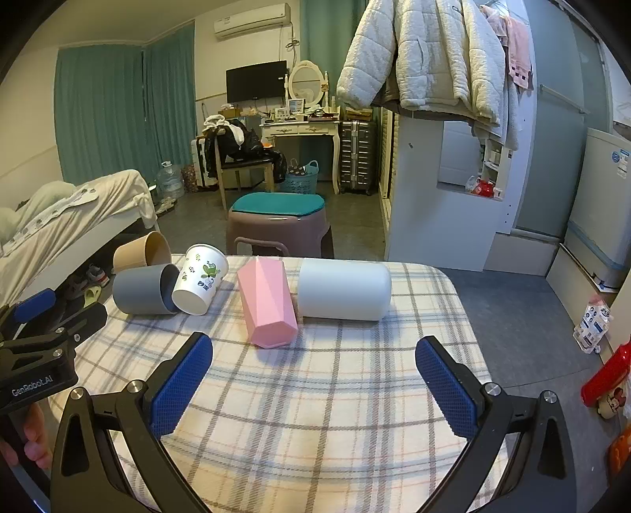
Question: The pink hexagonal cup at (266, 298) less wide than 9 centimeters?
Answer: Yes.

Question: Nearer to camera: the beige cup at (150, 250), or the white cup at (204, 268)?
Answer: The white cup is closest.

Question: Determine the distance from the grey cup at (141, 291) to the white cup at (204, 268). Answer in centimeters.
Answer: Around 9.9 centimeters.

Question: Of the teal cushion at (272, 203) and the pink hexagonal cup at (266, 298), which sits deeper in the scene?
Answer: It's the teal cushion.

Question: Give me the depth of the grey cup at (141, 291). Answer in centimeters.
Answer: Maybe 26.5 centimeters.

